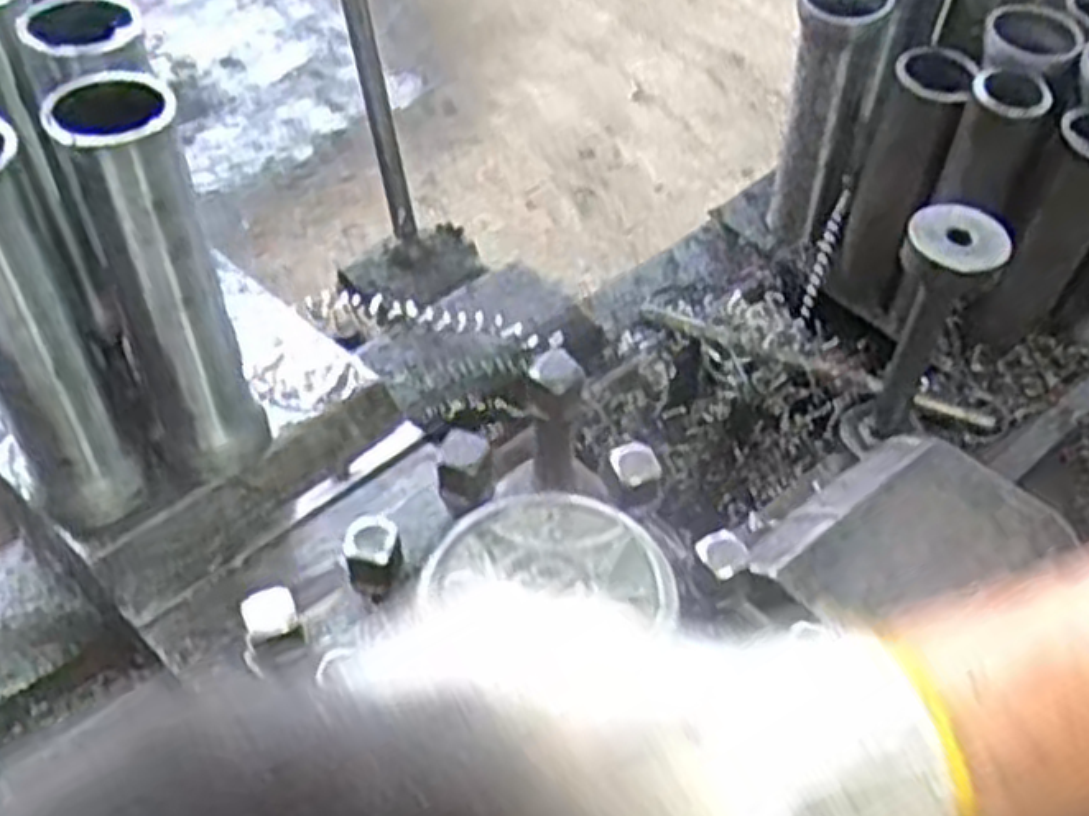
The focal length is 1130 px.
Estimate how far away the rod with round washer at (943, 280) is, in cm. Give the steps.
Endpoints: (983, 211), (845, 444)
True size ≈ 16.0 cm
Size in the image = √((983 − 845)² + (444 − 211)²) = 271 px
Depth = focal length × true size / size in the image = 1130 × 16.0 / 271 = 66.7 cm
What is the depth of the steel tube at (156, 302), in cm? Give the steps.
Endpoints: (93, 73), (239, 468)
True size ≈ 19.4 cm
Size in the image = √((239 − 93)² + (468 − 73)²) = 421 px
Depth = focal length × true size / size in the image = 1130 × 19.4 / 421 = 52.1 cm
